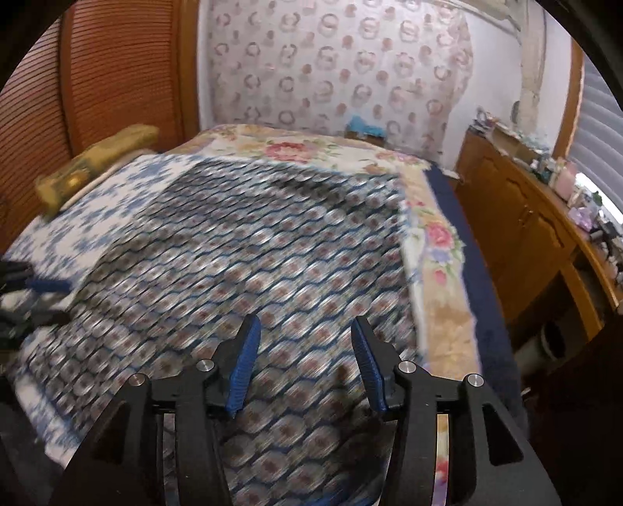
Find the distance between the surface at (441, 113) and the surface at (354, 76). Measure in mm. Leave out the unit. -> 778
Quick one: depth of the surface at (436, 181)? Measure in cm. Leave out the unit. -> 106.0
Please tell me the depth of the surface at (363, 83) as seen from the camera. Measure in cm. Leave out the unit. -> 152.0
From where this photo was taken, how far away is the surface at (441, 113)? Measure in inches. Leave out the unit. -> 57.8
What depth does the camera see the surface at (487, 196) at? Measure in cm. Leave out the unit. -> 122.7
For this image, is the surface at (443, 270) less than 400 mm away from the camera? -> No.
